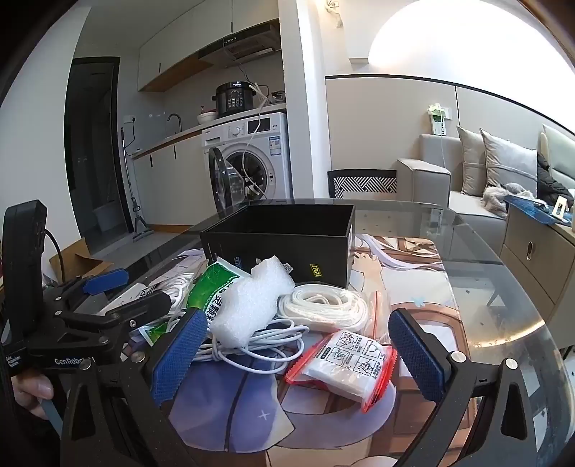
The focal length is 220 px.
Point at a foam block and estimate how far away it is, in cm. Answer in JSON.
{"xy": [248, 307], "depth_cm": 16.1}
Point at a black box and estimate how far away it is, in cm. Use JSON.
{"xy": [310, 237], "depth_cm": 21.1}
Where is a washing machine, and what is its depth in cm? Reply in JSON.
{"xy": [252, 144], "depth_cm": 118.3}
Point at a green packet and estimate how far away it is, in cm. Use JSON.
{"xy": [220, 274], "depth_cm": 21.6}
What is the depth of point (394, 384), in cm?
13.0
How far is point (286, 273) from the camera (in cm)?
21.0
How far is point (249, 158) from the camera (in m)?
1.233
